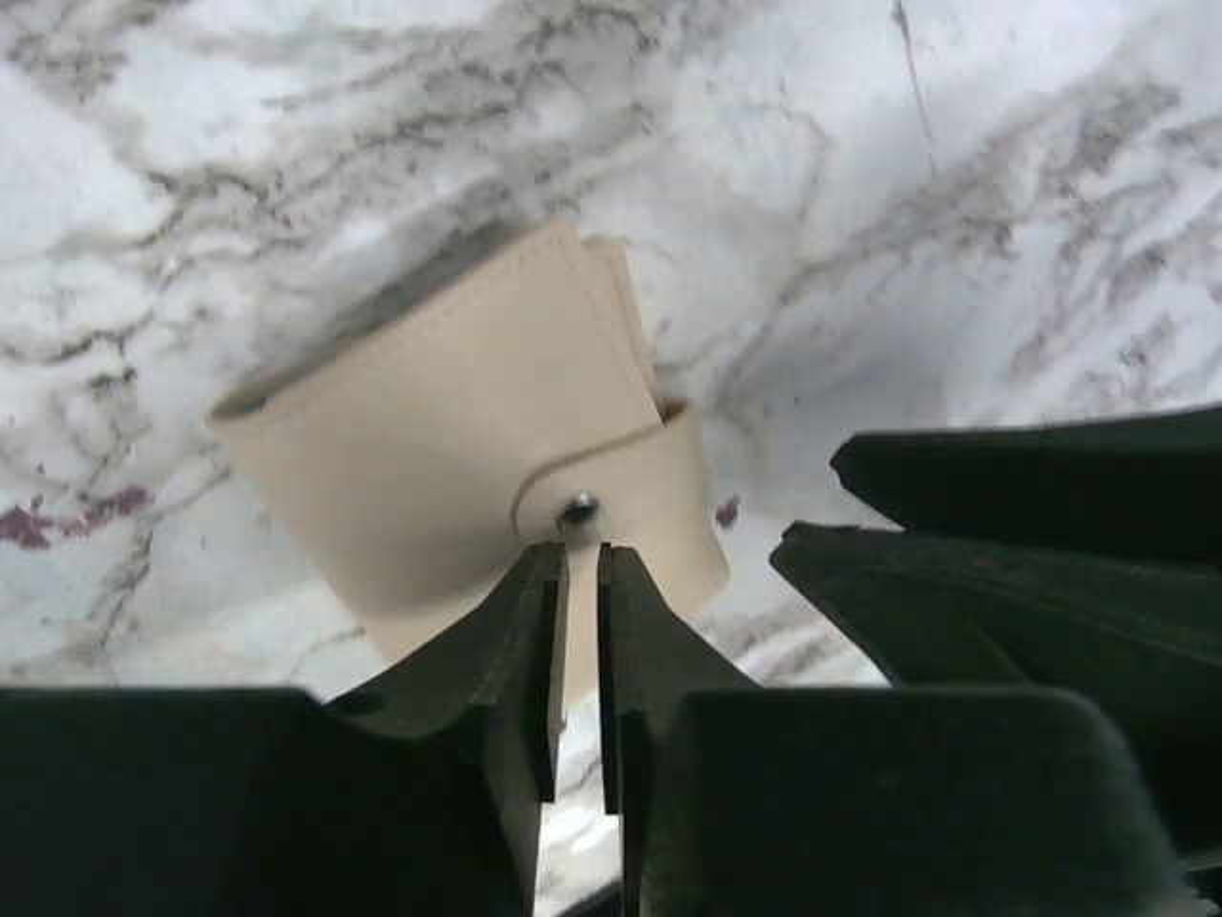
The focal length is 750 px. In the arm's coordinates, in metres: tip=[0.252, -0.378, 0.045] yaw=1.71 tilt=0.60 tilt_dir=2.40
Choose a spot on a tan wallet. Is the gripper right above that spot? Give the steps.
Tan wallet: at (430, 449)
Spot straight below the gripper: (567, 543)
Gap right in the picture ≈ -0.025 m
Gap up in the picture ≈ 0.027 m
Picture right, in the arm's axes = (cos(yaw), sin(yaw)) = (cos(1.71), sin(1.71)) = (-0.139, 0.990)
Picture up, in the arm's axes = (-sin(yaw), cos(yaw)) = (-0.990, -0.139)
Move = gap right * picture right + gap up * picture up = -0.025 * (-0.139, 0.990) + 0.027 * (-0.990, -0.139) = (-0.023, -0.029) m
New position = tip + move = (0.252, -0.378) + (-0.023, -0.029) = (0.229, -0.407) m
Length of the move = sqrt((-0.023)^2 + (-0.029)^2) = 0.037 m
Lined up (within 0.02 m)? 0.037 >= 0.02, so no
